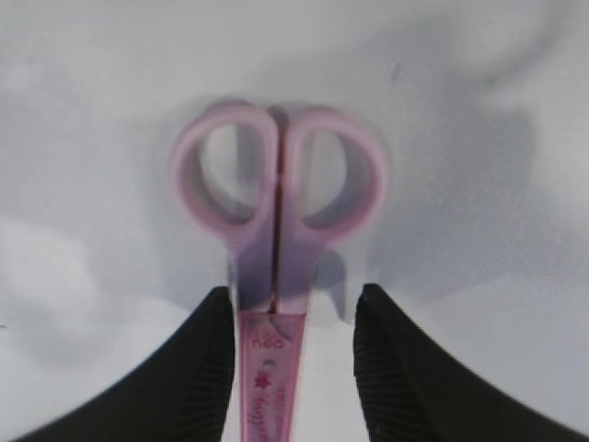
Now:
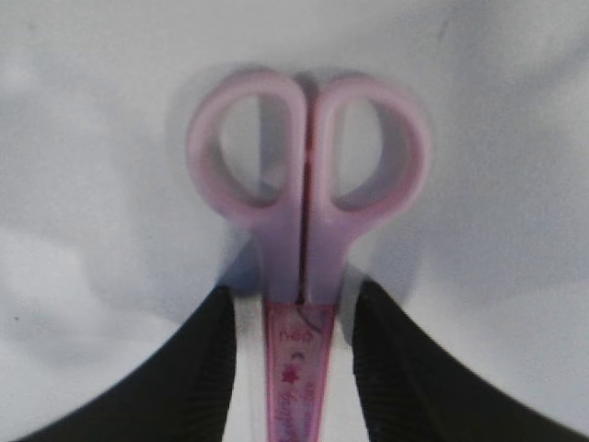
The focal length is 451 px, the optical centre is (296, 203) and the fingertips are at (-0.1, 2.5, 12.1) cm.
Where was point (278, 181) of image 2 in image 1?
[252, 201]
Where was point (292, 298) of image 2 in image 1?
[264, 308]
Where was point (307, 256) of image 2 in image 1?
[279, 269]
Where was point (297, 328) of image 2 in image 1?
[269, 336]
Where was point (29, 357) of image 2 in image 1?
[26, 353]
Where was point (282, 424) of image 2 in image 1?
[254, 427]
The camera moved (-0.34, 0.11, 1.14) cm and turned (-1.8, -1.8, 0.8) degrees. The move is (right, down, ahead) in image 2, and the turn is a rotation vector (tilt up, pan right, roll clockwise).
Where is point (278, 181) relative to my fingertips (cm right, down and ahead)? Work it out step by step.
Match in image 1: (252, 201)
Lens distortion: small
With the camera's turn undone = (252, 201) rotated by (1.8, 1.8, -0.8) degrees = (266, 187)
Disparity in x = 266 - 278 = -12 px
Pixels from centre = 266 - 296 = -30 px
Depth = (focal length * move right - pixels from centre * move ahead) / disparity = (451 * (-0.34) - (-30) * 1.14) / (-12) = (-153.34 - (-34.2)) / (-12) = -119.14 / (-12) = 9.9 cm
Right of the camera = (x - centre x) * depth / focal length = (278 - 296) * 9.9 / 451 = -0.4 cm
Down from the camera = (y - centre y) * depth / focal length = (181 - 203) * 9.9 / 451 = -0.5 cm
Offset = (right, down, depth) - fingertips = (-0.4, -0.5, 9.9) - (-0.1, 2.5, 12.1) = (-0.3, -3.0, -2.2) cm
Between the fingers? no
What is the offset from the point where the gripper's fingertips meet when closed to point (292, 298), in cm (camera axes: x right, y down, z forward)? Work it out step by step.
Match in image 1: (264, 308)
Lens distortion: small
With the camera's turn undone = (264, 308) rotated by (1.8, 1.8, -0.8) degrees = (280, 293)
Disparity in x = 280 - 292 = -12 px
Pixels from centre = 280 - 296 = -16 px
Depth = (focal length * move right - pixels from centre * move ahead) / disparity = (451 * (-0.34) - (-16) * 1.14) / (-12) = (-153.34 - (-18.24)) / (-12) = -135.1 / (-12) = 11.3 cm
Right of the camera = (x - centre x) * depth / focal length = (292 - 296) * 11.3 / 451 = -0.1 cm
Down from the camera = (y - centre y) * depth / focal length = (298 - 203) * 11.3 / 451 = 2.4 cm
Offset = (right, down, depth) - fingertips = (-0.1, 2.4, 11.3) - (-0.1, 2.5, 12.1) = (0.0, -0.1, -0.8) cm
Between the fingers? yes
